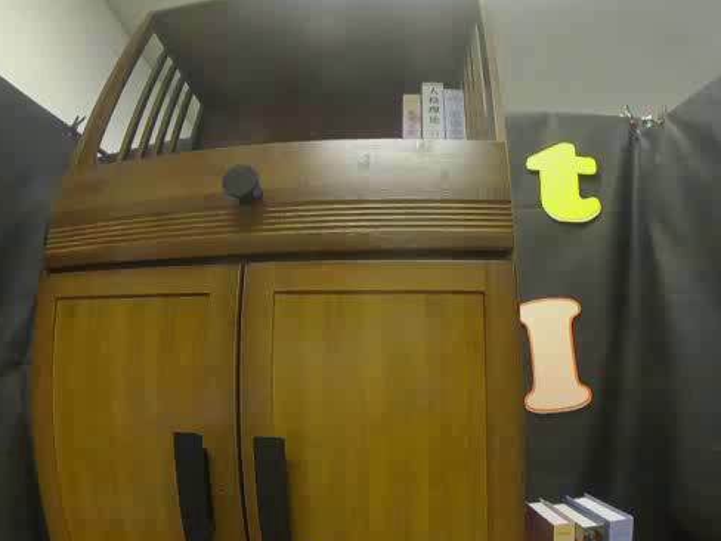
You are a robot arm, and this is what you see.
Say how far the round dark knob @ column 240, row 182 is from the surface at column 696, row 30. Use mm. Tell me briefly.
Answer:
Straight line: 1679 millimeters.
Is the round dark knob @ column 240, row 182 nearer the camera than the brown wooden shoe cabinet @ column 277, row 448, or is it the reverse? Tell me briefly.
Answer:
The brown wooden shoe cabinet is nearer the lens.
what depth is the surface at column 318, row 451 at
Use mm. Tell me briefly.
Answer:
Approximately 415 millimeters.
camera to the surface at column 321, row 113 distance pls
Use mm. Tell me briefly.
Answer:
Roughly 897 millimeters.
